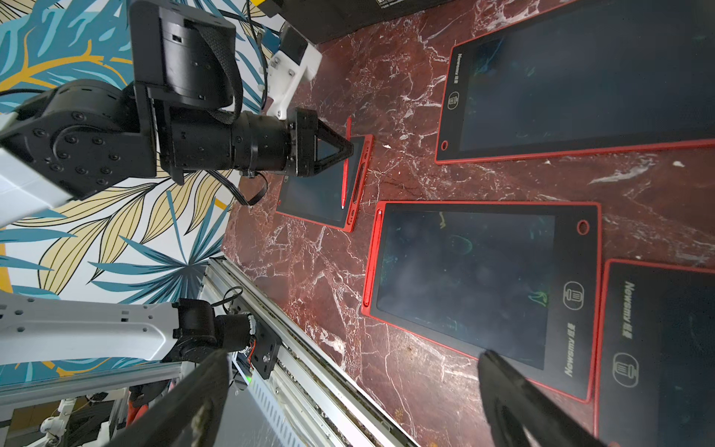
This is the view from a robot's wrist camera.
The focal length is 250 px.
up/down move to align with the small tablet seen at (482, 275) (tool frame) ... 6.7 centimeters down.
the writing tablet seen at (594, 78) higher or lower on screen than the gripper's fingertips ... Higher.
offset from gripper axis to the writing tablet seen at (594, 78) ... 20.9 centimeters to the right, then 9.4 centimeters up.
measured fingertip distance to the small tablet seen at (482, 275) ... 19.9 centimeters.
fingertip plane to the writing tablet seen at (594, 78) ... 18.5 centimeters.
